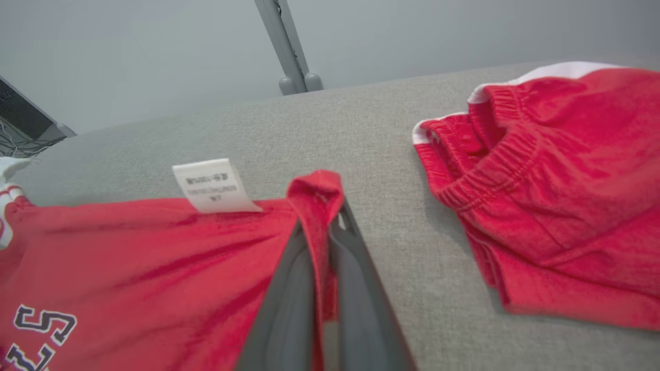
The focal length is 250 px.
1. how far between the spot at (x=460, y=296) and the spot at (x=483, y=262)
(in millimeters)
24 millimeters
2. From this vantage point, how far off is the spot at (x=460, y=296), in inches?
5.4 inches
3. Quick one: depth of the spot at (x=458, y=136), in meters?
0.173 meters
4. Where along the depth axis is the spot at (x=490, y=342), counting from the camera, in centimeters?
12.3 centimeters
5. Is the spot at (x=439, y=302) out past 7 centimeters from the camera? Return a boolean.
True
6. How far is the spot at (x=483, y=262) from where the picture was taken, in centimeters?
14.2 centimeters
